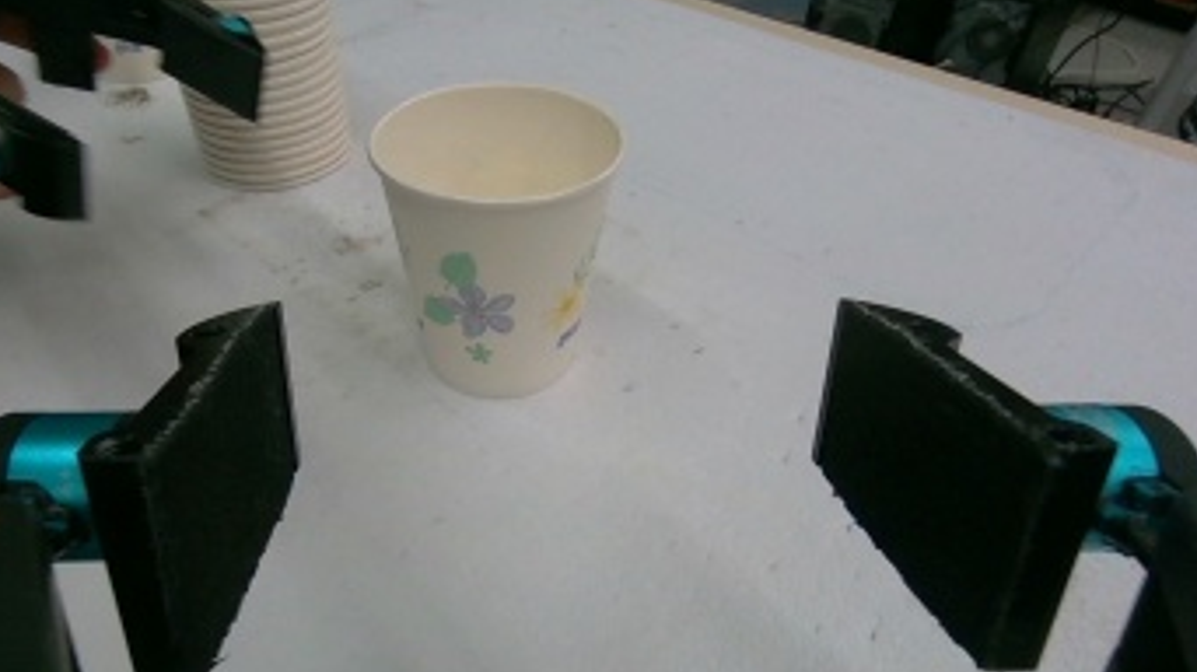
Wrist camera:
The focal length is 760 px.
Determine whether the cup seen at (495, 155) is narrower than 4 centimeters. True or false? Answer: False
